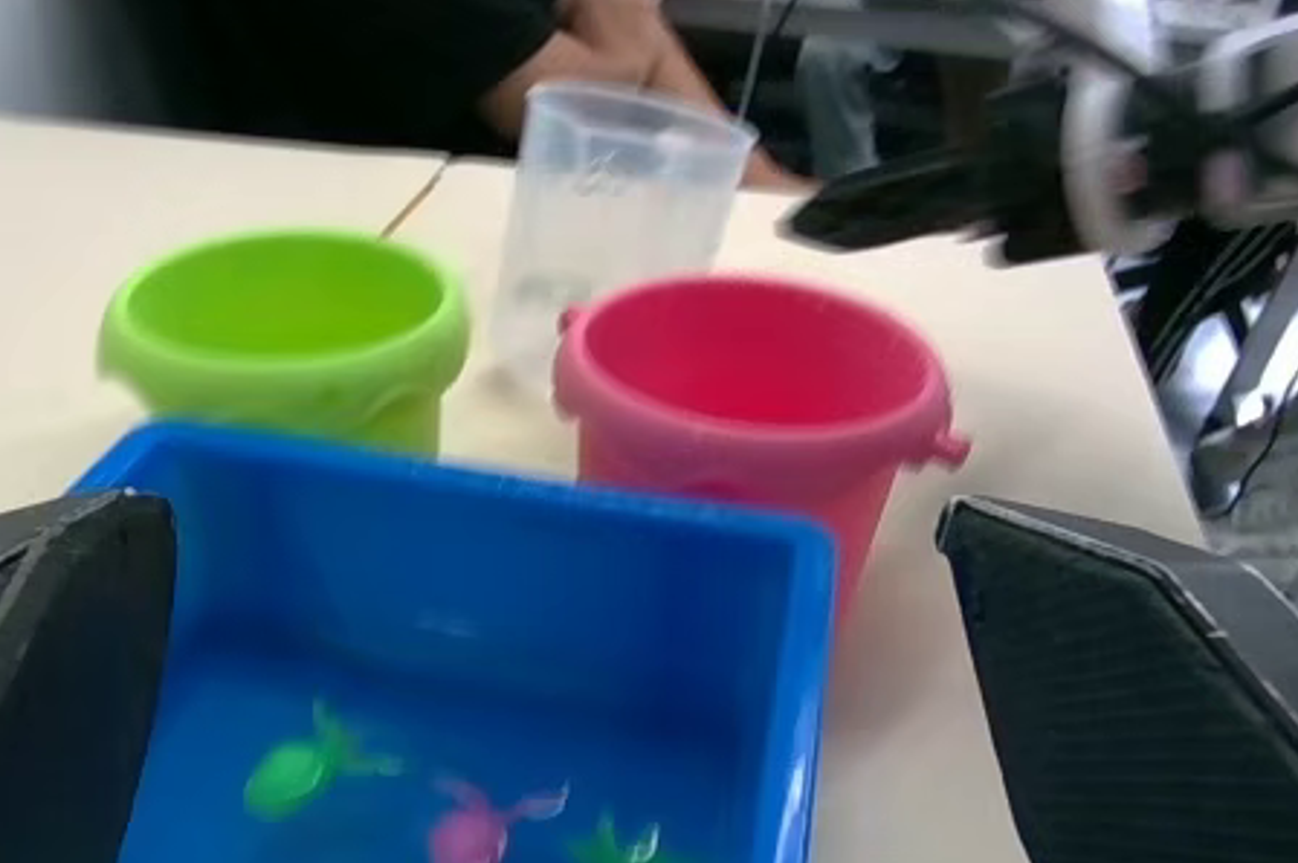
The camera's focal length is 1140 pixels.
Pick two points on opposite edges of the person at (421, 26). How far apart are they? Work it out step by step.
Real span ≈ 48.4 cm
Endpoints: (131, 26), (667, 26)
Span in pixels = 667 − 131 = 536 px
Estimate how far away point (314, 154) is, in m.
0.747
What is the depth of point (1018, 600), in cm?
8.7
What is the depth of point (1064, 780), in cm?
8.1
